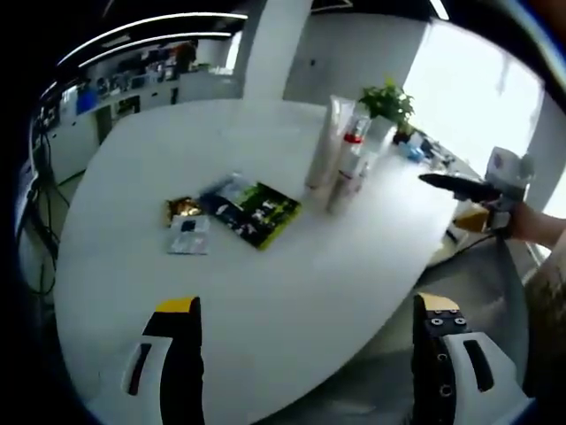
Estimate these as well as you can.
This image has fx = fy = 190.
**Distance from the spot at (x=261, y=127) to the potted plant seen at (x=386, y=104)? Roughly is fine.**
71 cm

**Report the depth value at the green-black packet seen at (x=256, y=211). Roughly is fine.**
29 cm

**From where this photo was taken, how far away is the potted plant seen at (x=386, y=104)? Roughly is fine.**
81 cm

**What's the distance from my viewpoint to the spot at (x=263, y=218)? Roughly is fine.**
28 cm

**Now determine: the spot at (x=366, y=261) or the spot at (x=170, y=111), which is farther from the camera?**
the spot at (x=170, y=111)

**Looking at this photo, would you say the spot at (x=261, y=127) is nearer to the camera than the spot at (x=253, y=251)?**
no

